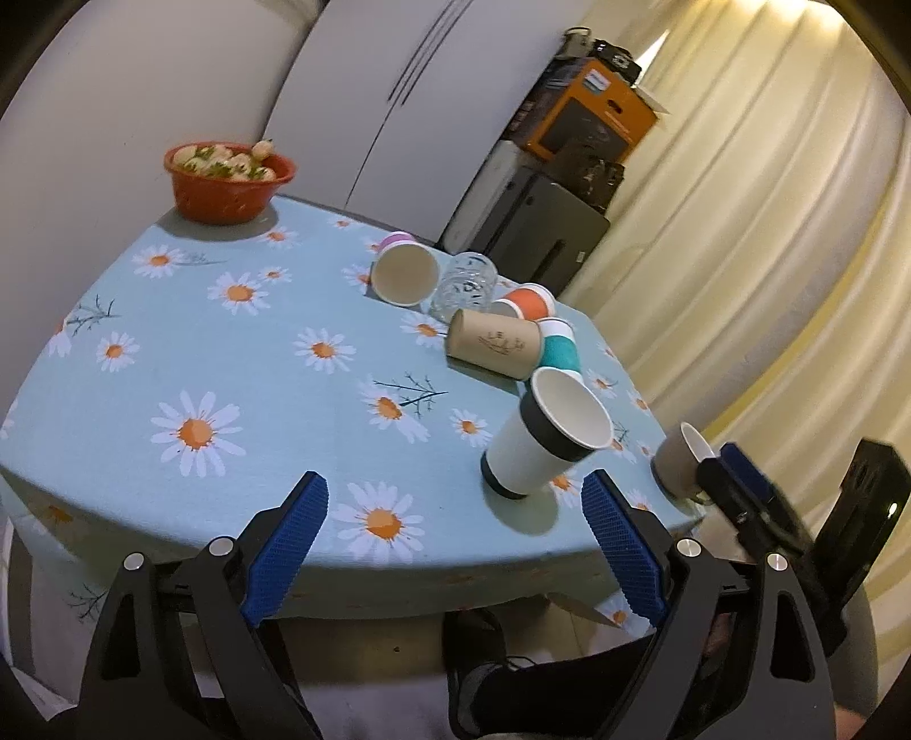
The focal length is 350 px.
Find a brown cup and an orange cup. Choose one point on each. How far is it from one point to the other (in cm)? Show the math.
Brown cup: pixel (504, 345), depth ≈ 35.0 cm
Orange cup: pixel (529, 301), depth ≈ 44.3 cm
Difference in the image plane ≈ 8.2 cm
Depth difference = 44.3 - 35.0 = 9.3 cm
Distance = sqrt(difference in the image plane^2 + depth difference^2) = sqrt(8.2^2 + 9.3^2) = 12.4 cm
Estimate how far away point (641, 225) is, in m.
1.14
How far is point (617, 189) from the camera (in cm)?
122.0
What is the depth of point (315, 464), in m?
0.21
